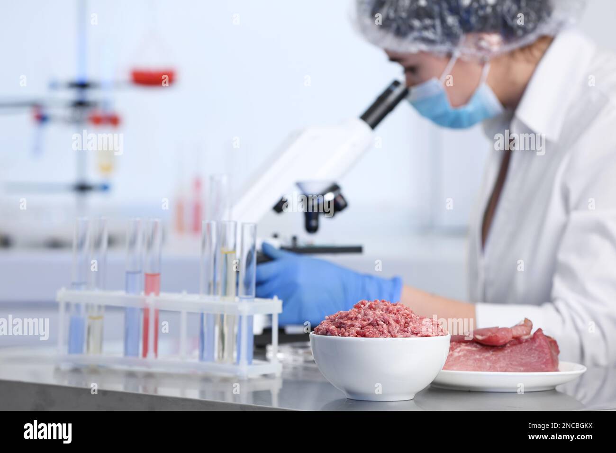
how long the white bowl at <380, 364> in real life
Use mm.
At its longest, the white bowl at <380, 364> measures roughly 115 millimetres.
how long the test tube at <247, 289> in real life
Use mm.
At its longest, the test tube at <247, 289> measures roughly 147 millimetres.
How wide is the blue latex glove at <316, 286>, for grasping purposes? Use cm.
The blue latex glove at <316, 286> measures 9 centimetres across.
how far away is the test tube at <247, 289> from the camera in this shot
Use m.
The test tube at <247, 289> appears at a camera distance of 1.14 metres.
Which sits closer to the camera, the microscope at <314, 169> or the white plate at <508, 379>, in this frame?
Weighing the microscope at <314, 169> against the white plate at <508, 379> for camera distance, the nearer is the white plate.
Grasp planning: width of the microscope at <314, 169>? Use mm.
To fit around the microscope at <314, 169>, the fingers should spread 170 millimetres.
